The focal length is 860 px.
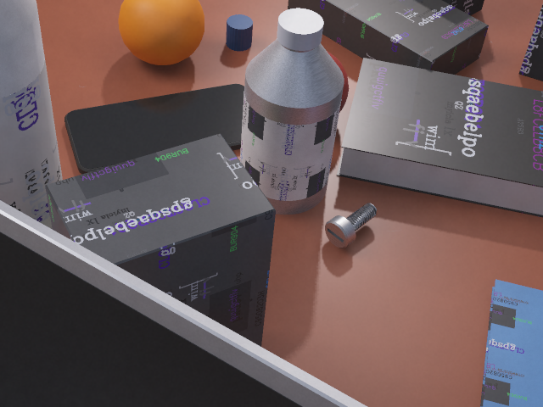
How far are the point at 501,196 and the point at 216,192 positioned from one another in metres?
0.314

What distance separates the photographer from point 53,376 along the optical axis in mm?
364

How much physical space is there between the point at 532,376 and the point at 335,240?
0.164 metres

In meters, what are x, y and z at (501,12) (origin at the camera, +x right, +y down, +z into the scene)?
(0.232, -0.193, 0.862)

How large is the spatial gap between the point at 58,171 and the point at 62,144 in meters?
0.118

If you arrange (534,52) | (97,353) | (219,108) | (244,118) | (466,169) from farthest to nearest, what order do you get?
(534,52), (219,108), (466,169), (244,118), (97,353)

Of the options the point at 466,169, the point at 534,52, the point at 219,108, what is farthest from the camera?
the point at 534,52

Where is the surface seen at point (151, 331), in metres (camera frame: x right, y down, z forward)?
(-0.047, 0.050, 0.333)

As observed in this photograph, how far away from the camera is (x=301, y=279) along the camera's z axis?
0.602 m

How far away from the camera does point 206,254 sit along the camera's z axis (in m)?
0.411

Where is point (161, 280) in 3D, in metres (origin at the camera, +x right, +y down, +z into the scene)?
(-0.052, 0.037, 0.407)

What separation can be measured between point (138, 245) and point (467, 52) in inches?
18.78

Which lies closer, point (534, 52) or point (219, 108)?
point (219, 108)

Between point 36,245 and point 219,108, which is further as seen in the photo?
point 219,108

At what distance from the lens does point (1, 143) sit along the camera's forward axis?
19.94 inches

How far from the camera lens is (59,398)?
1.202 feet

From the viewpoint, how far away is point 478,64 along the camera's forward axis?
2.613 feet

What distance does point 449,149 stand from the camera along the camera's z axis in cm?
66.2

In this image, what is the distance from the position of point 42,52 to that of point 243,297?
192 millimetres

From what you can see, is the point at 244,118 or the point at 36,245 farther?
the point at 244,118

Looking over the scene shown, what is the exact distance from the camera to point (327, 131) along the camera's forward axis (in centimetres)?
59.9

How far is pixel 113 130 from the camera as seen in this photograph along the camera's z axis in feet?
2.247

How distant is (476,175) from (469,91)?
99 mm
